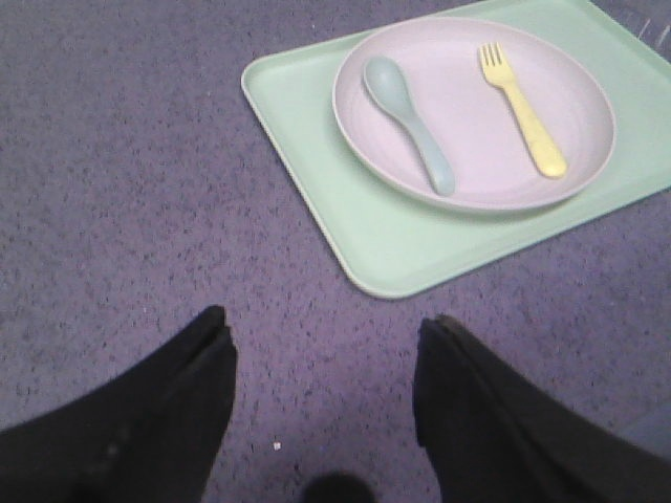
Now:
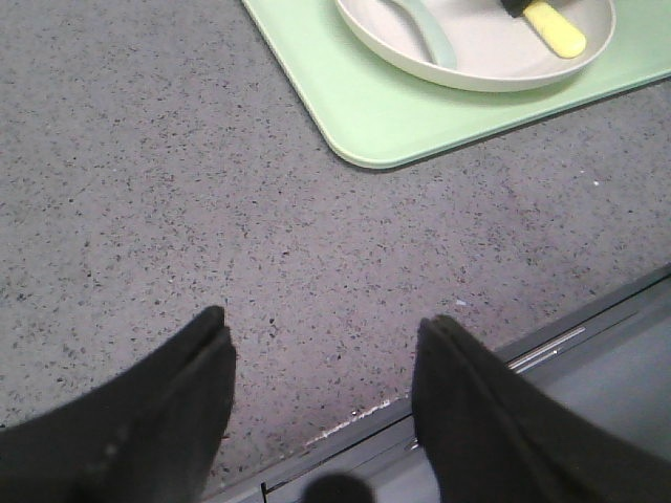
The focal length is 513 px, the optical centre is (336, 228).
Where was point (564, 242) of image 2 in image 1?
[582, 371]
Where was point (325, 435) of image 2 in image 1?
out of view
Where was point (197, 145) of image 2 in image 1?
[222, 278]
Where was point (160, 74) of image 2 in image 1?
[185, 204]
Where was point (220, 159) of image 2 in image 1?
[244, 292]
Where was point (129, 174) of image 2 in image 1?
[158, 314]
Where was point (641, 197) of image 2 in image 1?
[657, 317]
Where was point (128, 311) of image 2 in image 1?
hidden
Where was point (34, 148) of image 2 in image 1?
[69, 290]
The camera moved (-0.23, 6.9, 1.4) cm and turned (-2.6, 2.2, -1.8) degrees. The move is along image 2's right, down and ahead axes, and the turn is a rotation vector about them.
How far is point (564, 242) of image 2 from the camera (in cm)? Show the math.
Match in image 1: (582, 371)
Lens distortion: small
Corrected for the turn = (582, 371) rotated by (2.6, -2.2, 1.8) degrees = (551, 351)
Parallax in y = 351 - 242 = 109 px
Pixels from centre = 351 - 228 = 123 px
Depth = (focal length × move down - pixels from centre × move ahead) / parallax = (513 × 6.9 - 123 × 1.4) / 109 = (3539.7 - 172.2) / 109 = 3367.5 / 109 = 30.9 cm
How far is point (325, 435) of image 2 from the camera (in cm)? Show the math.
Match in image 1: out of view, so can't triangulate
Estimated depth ≈ 23.9 cm
